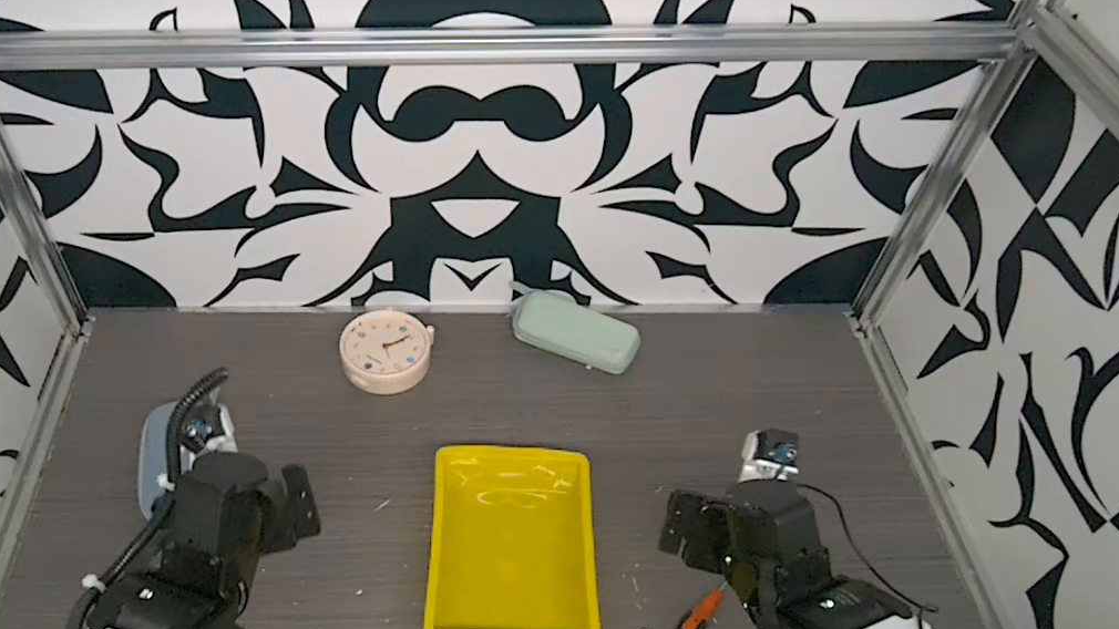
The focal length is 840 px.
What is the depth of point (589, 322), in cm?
120.6
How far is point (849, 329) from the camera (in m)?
1.242
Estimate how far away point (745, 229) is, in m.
1.176
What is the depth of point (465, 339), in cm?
120.4
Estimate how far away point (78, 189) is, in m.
1.127
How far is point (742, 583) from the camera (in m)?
0.710
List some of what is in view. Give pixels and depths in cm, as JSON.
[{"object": "yellow plastic bin", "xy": [513, 578], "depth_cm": 97.4}, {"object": "green pencil case", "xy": [605, 341], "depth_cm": 116.7}]
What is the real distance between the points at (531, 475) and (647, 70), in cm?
50.8
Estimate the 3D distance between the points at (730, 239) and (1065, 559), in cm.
55.7
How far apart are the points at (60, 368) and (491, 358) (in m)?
0.637
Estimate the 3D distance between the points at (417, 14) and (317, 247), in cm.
36.2
